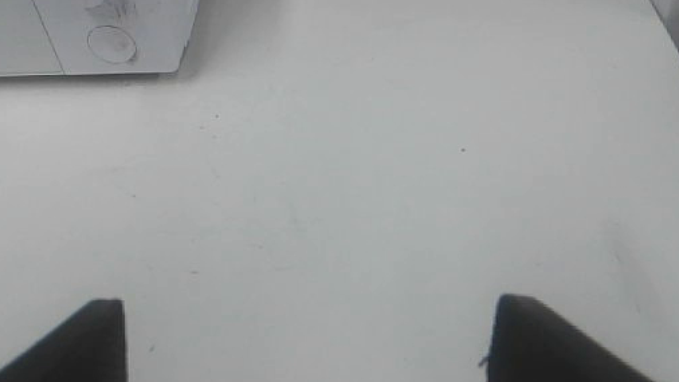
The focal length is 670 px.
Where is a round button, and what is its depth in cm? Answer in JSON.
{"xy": [112, 43], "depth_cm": 51.4}
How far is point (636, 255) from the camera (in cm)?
41.6
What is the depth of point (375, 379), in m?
0.371
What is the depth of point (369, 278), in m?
0.415
